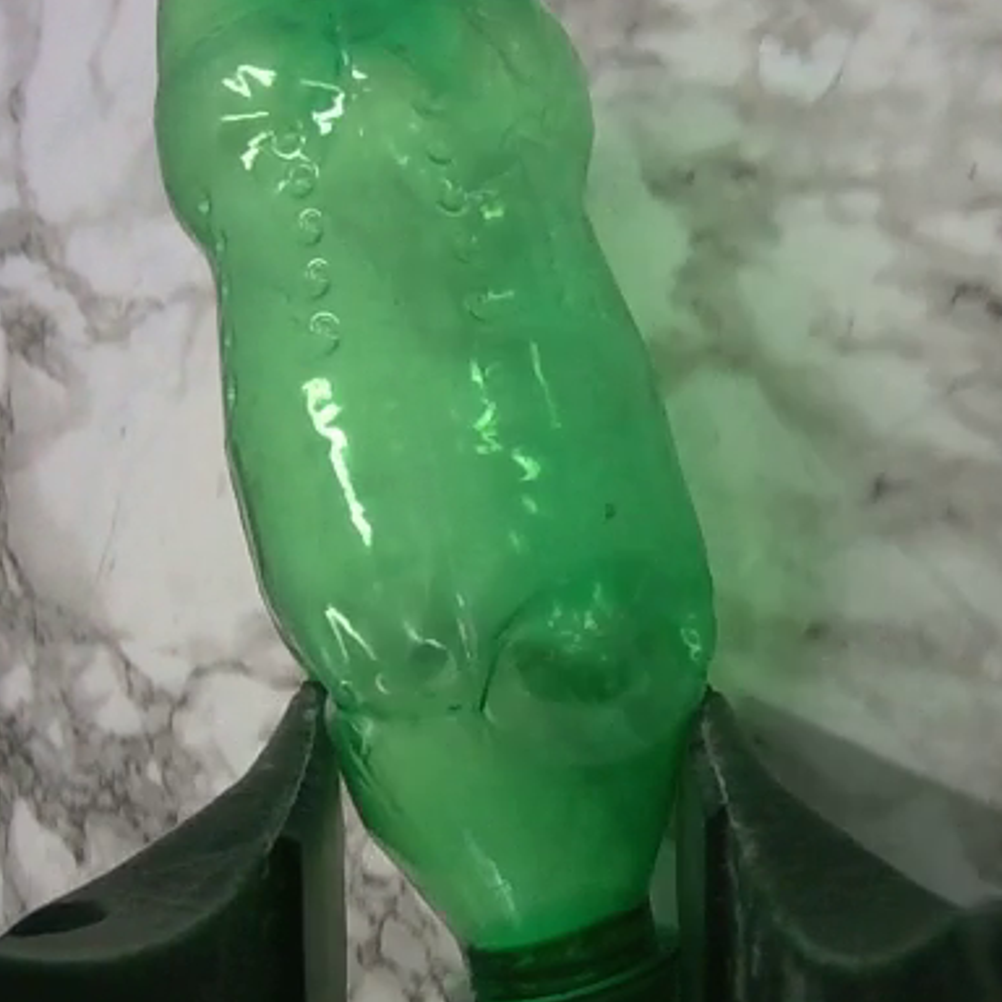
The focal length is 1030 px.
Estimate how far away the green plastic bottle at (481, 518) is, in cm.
12.8
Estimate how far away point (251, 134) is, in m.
0.124
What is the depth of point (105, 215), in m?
0.267
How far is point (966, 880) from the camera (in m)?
0.132
